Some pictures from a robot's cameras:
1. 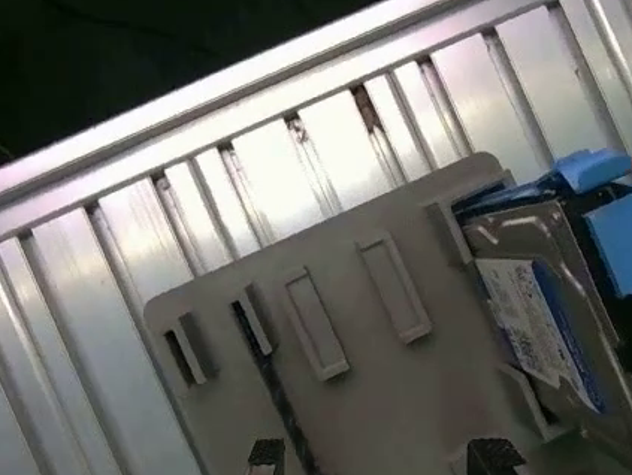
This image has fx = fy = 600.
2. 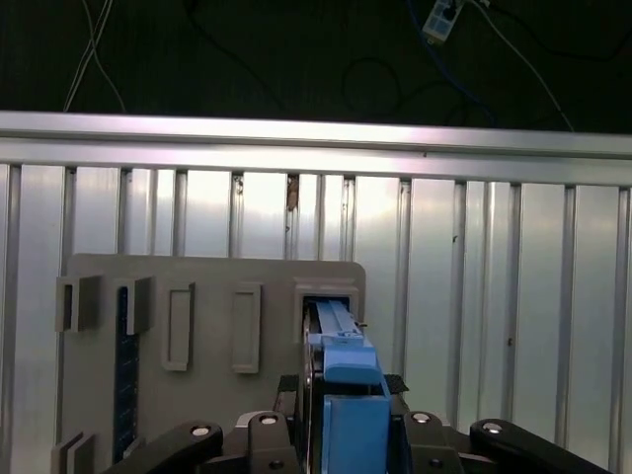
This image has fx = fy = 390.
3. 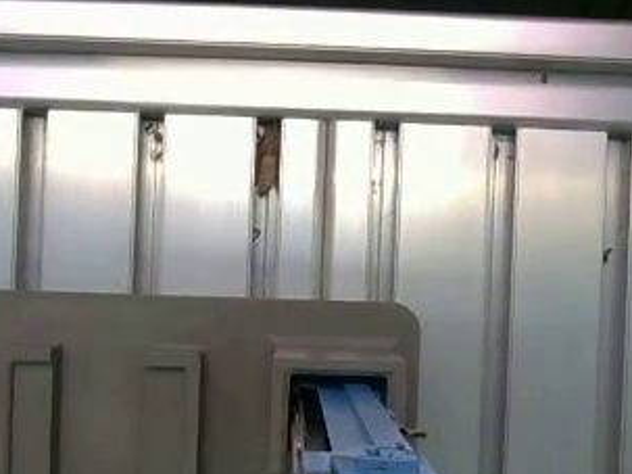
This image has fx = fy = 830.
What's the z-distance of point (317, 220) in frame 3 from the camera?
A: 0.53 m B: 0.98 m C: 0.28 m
C
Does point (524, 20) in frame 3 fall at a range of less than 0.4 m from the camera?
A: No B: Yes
B
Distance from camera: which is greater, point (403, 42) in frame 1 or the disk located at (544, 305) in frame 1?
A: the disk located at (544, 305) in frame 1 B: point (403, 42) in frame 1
B
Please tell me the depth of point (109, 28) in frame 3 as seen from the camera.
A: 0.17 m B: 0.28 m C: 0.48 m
B
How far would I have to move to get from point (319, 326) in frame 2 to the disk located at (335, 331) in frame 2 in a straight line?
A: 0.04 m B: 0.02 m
B
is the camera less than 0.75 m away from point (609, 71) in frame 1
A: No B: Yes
B
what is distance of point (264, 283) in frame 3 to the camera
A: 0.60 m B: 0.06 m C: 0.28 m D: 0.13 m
C
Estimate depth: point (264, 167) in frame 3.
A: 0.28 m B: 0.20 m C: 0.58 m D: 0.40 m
A
